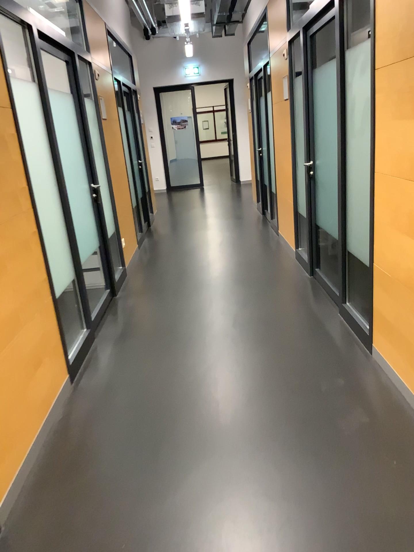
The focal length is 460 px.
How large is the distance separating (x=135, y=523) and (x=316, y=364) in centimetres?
140

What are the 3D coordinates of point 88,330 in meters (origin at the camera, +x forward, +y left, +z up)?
(3.31, 0.85, -0.43)

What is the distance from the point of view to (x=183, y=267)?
16.0ft

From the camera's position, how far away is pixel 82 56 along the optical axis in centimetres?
382

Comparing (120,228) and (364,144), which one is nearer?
(364,144)

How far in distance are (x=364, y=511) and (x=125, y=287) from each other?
3147 mm

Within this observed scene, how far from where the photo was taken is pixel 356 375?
254 centimetres

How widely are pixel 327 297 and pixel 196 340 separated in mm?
1144

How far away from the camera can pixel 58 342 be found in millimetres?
2535

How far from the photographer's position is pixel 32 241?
7.48 ft

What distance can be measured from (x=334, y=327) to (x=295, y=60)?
235cm

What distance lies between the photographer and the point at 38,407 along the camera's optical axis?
2.23 m

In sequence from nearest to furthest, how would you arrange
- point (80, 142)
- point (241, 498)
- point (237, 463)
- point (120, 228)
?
point (241, 498), point (237, 463), point (80, 142), point (120, 228)

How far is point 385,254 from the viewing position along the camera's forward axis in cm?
237

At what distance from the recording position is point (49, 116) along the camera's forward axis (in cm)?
284

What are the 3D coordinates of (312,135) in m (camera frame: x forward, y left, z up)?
(3.81, -0.88, 1.11)

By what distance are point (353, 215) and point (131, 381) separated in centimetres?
172

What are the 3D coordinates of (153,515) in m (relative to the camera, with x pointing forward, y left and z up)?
(1.74, 0.20, -0.93)

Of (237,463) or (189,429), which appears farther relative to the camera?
(189,429)

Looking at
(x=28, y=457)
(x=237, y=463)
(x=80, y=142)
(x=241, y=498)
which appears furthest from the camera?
(x=80, y=142)

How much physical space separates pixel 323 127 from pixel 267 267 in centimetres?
151

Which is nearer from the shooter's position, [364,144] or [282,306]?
[364,144]

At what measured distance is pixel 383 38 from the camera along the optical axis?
200cm
